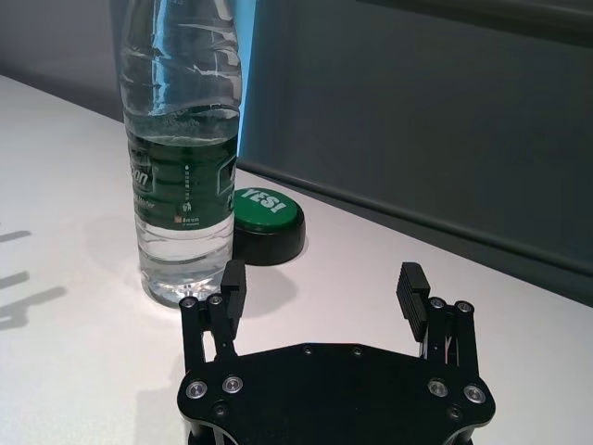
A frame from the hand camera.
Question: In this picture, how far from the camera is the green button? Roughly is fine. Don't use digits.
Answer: Three hundred five millimetres

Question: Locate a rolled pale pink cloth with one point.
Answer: Rolled pale pink cloth not found

